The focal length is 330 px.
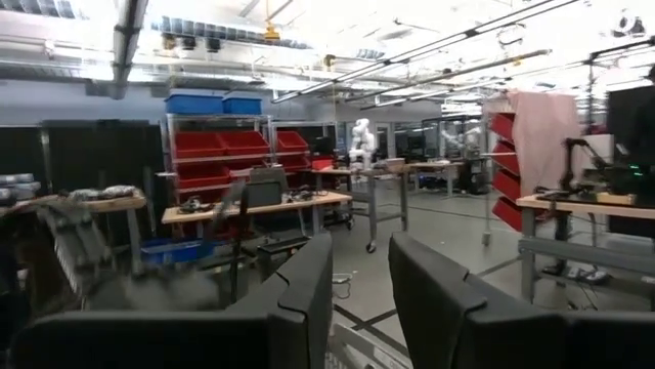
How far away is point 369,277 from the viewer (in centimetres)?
321.4

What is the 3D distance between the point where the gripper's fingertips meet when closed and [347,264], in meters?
3.567

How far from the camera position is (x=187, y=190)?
10.593ft

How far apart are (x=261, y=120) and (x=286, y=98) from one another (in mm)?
1229

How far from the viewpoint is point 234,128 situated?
3.852 meters

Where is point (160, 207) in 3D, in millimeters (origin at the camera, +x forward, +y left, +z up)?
(3334, 1715, -215)

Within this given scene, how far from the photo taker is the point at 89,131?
10.406 ft

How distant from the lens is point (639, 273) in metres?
1.860

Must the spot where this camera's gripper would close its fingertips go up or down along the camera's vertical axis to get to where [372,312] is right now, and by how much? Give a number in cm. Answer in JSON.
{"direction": "down", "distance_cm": 96.4}

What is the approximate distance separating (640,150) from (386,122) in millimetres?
3636

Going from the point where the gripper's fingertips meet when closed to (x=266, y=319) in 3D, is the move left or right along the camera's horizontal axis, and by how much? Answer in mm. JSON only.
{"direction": "left", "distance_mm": 17}

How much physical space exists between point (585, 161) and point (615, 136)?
28.5cm

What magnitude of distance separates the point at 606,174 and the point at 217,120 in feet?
11.880

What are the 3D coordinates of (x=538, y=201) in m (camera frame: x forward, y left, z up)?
(2.260, -1.437, -0.104)

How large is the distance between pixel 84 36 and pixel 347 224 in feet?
12.783

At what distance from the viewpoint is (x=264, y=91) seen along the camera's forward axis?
4909mm

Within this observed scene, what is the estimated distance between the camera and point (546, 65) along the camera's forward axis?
437.3 cm

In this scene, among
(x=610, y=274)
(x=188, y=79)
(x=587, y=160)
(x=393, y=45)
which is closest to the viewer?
(x=610, y=274)

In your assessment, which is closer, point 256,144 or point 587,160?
point 587,160

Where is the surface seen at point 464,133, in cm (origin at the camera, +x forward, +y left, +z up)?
(573.6, -233.3, 91.0)

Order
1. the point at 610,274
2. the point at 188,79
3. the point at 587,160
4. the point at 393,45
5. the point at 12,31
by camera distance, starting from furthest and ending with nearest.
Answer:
the point at 393,45 > the point at 188,79 > the point at 12,31 > the point at 587,160 > the point at 610,274

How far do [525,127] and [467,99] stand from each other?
8.588 feet

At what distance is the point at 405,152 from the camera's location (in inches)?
225.92

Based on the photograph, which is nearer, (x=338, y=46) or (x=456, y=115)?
(x=338, y=46)

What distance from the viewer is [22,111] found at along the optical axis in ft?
11.954

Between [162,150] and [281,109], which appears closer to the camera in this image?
[162,150]

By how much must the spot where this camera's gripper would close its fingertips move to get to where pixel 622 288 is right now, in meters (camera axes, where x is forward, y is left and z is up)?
(1.977, -1.853, -0.631)
